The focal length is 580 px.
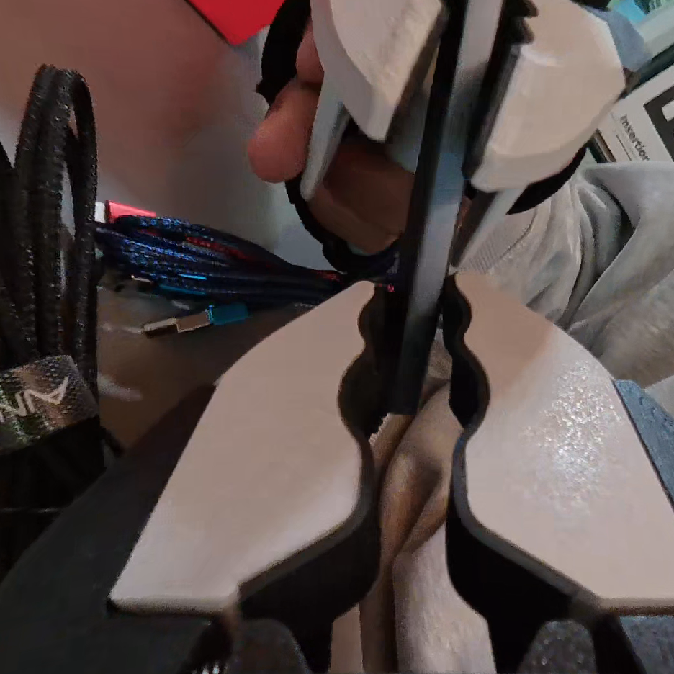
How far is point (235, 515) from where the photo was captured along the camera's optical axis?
0.250 feet

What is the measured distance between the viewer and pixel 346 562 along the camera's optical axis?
0.238ft

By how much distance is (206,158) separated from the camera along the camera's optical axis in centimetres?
23.4

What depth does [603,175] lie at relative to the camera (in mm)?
396

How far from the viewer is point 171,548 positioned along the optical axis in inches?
2.88

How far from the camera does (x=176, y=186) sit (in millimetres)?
210

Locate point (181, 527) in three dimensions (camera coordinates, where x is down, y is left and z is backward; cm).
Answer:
(2.3, 1.8, -7.6)

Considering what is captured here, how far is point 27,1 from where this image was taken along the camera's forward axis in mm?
189

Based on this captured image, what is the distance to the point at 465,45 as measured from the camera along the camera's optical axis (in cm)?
9.5

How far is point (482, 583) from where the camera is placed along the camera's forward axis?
7.1 cm

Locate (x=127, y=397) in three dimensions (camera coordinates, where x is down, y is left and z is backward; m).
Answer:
(0.015, 0.050, -0.153)

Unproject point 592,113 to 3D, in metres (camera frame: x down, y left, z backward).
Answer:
(-0.042, -0.049, -0.102)
